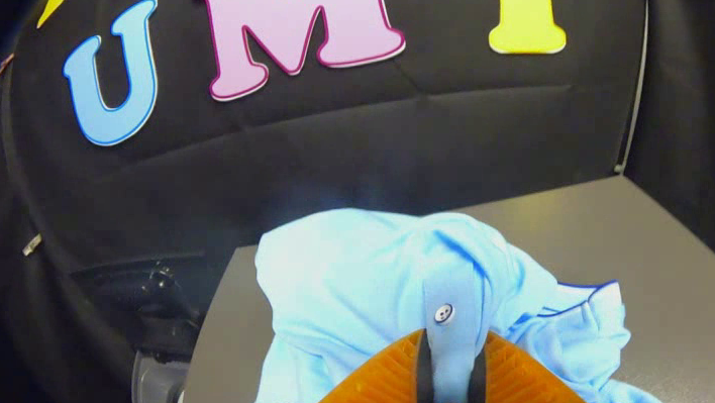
Operator: depth of the table at pixel (712, 311)
Robot: 11.0 centimeters
Operator: Say the depth of the spot at pixel (219, 62).
Robot: 50.9 centimeters
Operator: does the spot at pixel (540, 111) exceed 110 centimeters in distance from the camera
Yes or no?
Robot: No
Operator: Depth order question: does the spot at pixel (543, 234) come after the spot at pixel (311, 59) going away from the camera? Yes or no?
Robot: No
Operator: Depth comparison between the spot at pixel (688, 272) and the spot at pixel (326, 47): which is farther?
Robot: The spot at pixel (326, 47)
Operator: Please tell me the depth of the spot at pixel (657, 40) as seen from the camera.
Robot: 39.7 centimeters
Operator: How far apart are the table at pixel (712, 311) and the spot at pixel (657, 40) in real space, point to point?
Robot: 68.3 centimeters
